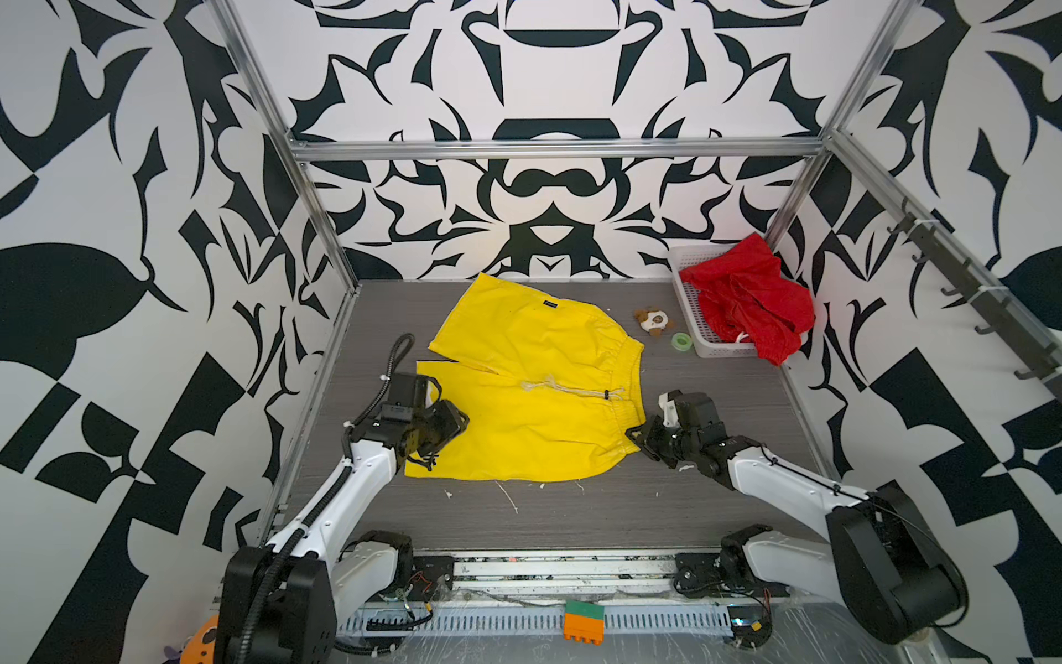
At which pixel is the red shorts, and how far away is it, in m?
(744, 290), 1.068 m
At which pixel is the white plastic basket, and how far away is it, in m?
(685, 257), 1.199 m
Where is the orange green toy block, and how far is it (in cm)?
(583, 621), 71.3 cm
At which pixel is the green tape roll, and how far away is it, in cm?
(682, 341), 109.8 cm
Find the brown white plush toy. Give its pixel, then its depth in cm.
(654, 322), 110.9 cm
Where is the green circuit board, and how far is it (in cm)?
(750, 623), 72.1 cm
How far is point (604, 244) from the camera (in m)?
1.197
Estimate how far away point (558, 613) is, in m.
0.724
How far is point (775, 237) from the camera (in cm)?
114.1
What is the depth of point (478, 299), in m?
1.206
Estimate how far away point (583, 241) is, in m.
1.189
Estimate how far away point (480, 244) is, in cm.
117.2
